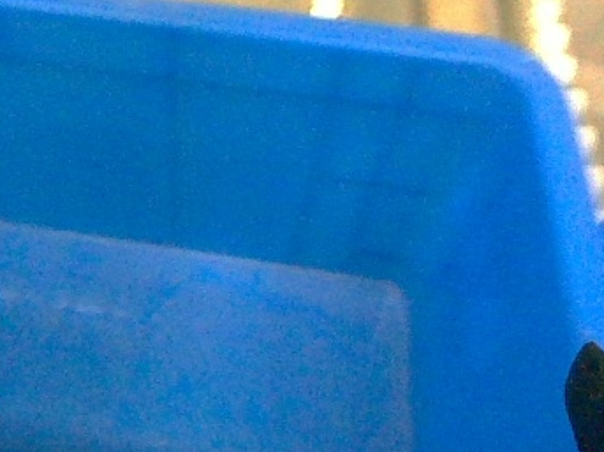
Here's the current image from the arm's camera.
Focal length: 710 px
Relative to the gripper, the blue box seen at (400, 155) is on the right.
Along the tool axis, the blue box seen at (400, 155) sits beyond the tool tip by 8 inches.
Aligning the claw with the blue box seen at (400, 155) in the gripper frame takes 3 inches to the right and 2 inches down.
